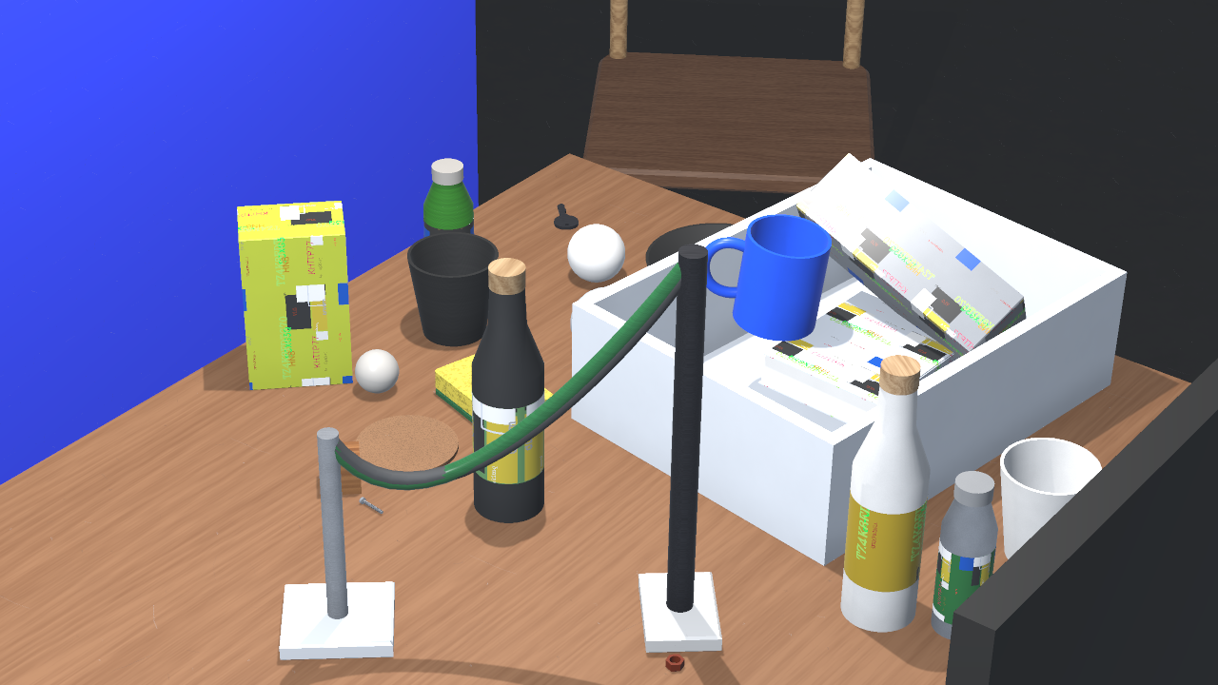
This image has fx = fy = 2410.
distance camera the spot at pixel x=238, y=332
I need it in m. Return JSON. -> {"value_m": 2.47}
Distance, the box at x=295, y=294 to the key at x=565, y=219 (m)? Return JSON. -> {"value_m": 0.41}
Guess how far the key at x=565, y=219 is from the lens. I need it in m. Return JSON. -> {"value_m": 2.46}
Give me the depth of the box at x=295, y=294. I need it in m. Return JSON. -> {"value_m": 2.14}
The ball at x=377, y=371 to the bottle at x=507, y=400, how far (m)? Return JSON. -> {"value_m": 0.24}
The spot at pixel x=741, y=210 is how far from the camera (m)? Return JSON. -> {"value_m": 4.45}
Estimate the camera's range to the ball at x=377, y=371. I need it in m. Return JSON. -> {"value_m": 2.16}
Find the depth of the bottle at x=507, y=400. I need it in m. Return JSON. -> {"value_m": 1.96}
